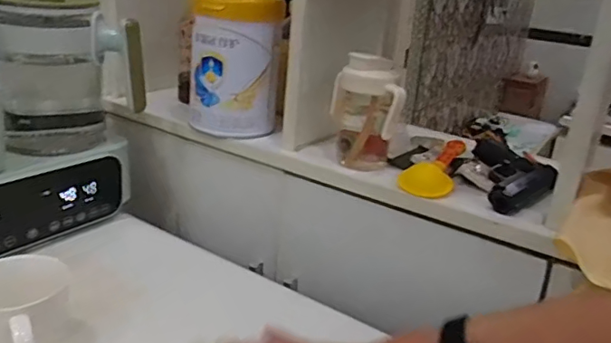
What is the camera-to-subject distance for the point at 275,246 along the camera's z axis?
791 mm

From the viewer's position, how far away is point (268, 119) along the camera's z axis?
2.605 ft

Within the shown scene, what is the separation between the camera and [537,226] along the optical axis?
58.5 cm

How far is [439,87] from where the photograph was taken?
9.341 ft

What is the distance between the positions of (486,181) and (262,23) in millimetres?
362

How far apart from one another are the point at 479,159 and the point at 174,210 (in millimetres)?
487

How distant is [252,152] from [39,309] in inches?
14.04

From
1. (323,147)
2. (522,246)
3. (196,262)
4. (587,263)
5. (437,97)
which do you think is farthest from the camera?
(437,97)

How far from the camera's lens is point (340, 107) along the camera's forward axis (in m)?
0.71

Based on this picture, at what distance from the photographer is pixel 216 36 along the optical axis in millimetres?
731

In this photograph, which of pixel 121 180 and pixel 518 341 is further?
pixel 121 180

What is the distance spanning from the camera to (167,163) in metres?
0.87

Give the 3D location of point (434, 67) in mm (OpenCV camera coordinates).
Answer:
(652, -524, 2689)

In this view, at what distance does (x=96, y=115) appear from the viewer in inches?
30.46

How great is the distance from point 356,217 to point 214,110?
251 millimetres

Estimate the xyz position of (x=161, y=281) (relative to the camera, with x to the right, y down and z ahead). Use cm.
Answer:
(-17.0, 12.9, 65.2)

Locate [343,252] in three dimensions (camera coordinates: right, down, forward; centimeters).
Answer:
(5.3, 11.1, 74.8)

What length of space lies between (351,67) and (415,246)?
237mm

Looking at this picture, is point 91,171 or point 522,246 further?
point 91,171

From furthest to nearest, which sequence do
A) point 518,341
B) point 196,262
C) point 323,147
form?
point 323,147
point 196,262
point 518,341

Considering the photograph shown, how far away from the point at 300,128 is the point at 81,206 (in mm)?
308

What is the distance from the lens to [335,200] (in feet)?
2.35

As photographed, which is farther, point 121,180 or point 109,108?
point 109,108
